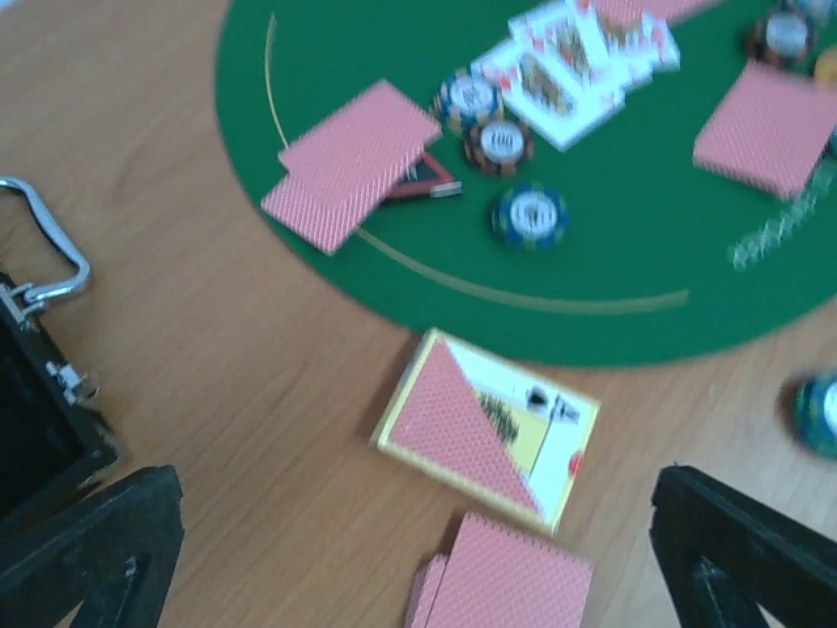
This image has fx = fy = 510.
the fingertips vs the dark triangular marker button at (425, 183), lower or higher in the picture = lower
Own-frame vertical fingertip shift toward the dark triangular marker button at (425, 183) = up
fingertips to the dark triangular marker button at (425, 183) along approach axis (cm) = 24.0
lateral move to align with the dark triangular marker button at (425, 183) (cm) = 0.5 right
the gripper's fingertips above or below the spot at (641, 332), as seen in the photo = below
